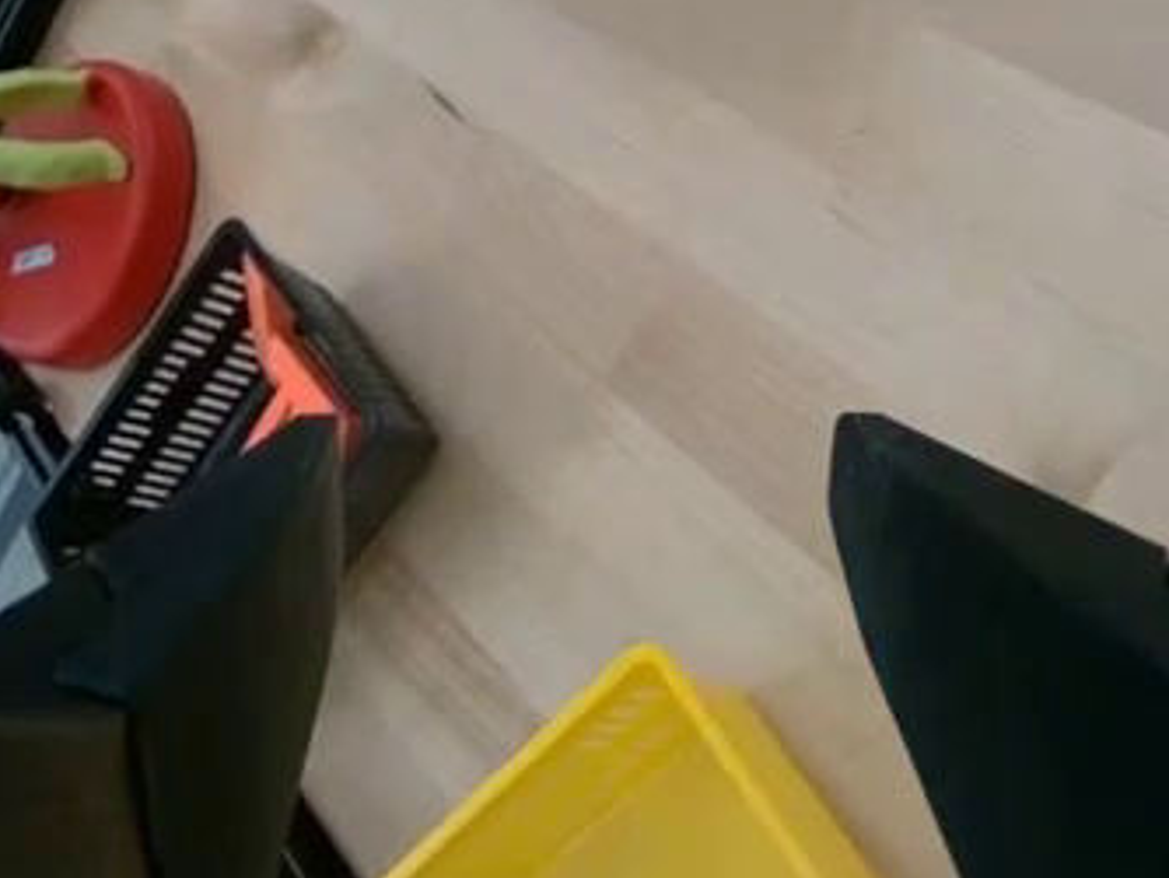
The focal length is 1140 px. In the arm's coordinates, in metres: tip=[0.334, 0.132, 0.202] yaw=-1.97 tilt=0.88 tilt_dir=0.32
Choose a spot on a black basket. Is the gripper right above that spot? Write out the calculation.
Black basket: pixel (194, 390)
Spot straight below the gripper: (1098, 529)
Offset right in the image: about -0.300 m
Offset up in the image: about 0.057 m
Image right, in the arm's axes = (cos(yaw), sin(yaw)) = (cos(-1.97), sin(-1.97)) = (-0.389, -0.921)
Image up, in the arm's axes = (-sin(yaw), cos(yaw)) = (0.921, -0.389)
Move = offset right * image right + offset up * image up = -0.300 * (-0.389, -0.921) + 0.057 * (0.921, -0.389) = (0.169, 0.254) m
New position = tip + move = (0.334, 0.132) + (0.169, 0.254) = (0.503, 0.386) m
Distance to move = sqrt(0.169^2 + 0.254^2) = 0.305 m
Lined up (within 0.02 m)? 0.305 >= 0.02, so no
